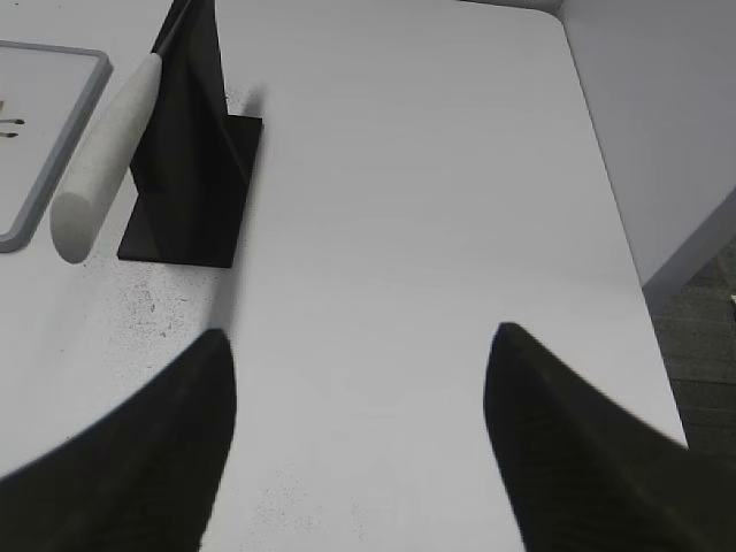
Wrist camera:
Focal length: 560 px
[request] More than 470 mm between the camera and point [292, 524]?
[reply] no
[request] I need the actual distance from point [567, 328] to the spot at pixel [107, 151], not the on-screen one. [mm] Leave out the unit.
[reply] 308
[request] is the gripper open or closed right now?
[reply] it's open
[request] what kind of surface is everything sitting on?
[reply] it's a plain white, flat surface like a tabletop.
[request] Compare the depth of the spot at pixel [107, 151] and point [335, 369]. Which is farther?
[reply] point [335, 369]
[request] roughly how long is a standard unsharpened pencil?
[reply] it's about 19 cm, or seven and a half inches, long.
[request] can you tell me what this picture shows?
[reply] a white surface with a black stand that has a white, rounded handle-like object against it, part of a grey-rimmed tray at the left edge, and two dark, blurry gripper fingers in front.
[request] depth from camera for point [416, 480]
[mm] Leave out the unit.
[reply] 326
